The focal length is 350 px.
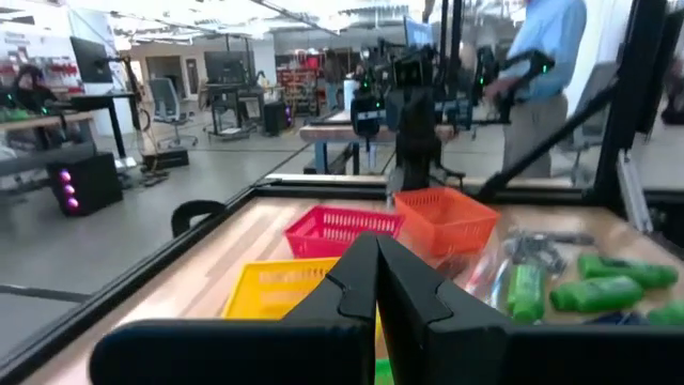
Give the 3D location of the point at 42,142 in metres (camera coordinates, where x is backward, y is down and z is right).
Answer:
(-3.335, -0.511, -2.948)

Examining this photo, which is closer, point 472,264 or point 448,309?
point 448,309

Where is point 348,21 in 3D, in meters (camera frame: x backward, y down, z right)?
(-4.596, -2.312, 0.063)

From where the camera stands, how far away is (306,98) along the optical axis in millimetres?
4923

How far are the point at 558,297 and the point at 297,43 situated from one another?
16.225ft

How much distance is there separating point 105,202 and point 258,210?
3403 millimetres

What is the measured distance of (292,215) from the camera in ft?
2.362

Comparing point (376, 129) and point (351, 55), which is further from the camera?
point (351, 55)

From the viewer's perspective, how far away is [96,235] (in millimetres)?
2789

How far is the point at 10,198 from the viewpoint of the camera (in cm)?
329.8

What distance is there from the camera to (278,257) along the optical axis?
556 mm

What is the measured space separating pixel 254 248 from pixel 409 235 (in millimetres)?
265

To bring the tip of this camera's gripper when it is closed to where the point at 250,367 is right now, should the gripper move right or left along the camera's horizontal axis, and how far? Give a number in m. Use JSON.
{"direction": "left", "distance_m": 0.020}

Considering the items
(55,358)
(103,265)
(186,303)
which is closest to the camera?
(55,358)

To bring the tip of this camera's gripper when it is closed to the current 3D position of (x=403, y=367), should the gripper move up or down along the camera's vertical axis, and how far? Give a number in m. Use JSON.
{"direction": "down", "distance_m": 0.018}

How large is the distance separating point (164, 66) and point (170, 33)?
459 mm

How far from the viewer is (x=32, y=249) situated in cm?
260.2

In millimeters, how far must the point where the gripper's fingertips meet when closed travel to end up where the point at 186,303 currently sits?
417

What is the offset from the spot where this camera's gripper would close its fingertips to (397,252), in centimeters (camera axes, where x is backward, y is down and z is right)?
(2.1, -0.4, 0.3)

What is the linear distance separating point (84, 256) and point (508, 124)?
2.967 meters

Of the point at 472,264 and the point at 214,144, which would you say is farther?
the point at 214,144

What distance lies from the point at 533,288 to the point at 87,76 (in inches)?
176.24

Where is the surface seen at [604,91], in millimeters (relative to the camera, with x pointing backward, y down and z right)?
(-629, -191, 479)

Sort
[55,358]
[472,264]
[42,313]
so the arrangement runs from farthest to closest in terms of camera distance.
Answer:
1. [42,313]
2. [472,264]
3. [55,358]

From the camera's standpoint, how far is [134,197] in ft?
12.031

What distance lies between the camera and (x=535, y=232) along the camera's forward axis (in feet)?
1.919

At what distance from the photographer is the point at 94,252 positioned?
2.532m
